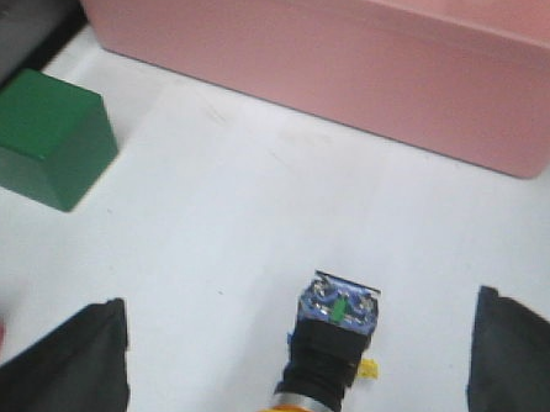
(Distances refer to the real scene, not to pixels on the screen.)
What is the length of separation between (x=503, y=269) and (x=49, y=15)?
309mm

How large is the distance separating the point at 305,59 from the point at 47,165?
14.6 centimetres

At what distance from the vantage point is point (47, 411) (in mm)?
84

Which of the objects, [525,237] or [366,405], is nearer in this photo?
[366,405]

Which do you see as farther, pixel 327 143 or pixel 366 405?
pixel 327 143

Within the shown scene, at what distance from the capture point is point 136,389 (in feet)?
0.922

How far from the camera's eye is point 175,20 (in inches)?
13.85

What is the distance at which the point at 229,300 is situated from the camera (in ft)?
1.004

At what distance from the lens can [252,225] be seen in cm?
33.1

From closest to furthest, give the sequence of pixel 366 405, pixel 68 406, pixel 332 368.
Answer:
pixel 68 406 < pixel 332 368 < pixel 366 405

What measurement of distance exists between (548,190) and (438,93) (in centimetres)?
9.2

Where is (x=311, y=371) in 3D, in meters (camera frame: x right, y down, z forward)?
(0.015, 0.069, 0.253)

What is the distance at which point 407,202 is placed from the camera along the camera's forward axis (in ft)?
1.113

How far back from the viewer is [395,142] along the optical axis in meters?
0.364

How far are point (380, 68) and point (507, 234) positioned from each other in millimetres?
114

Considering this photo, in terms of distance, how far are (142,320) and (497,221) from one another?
0.197m

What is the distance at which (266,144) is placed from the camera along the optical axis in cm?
36.3

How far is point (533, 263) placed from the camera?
31.8 cm

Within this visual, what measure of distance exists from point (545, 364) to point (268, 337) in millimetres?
214

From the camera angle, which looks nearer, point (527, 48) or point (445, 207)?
point (527, 48)

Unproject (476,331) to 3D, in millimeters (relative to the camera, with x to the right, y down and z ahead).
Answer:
(39, 24, 115)

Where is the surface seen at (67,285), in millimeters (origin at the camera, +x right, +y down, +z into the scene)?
(-104, 40, 310)

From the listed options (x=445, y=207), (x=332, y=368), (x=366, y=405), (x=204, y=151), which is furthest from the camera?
(x=204, y=151)
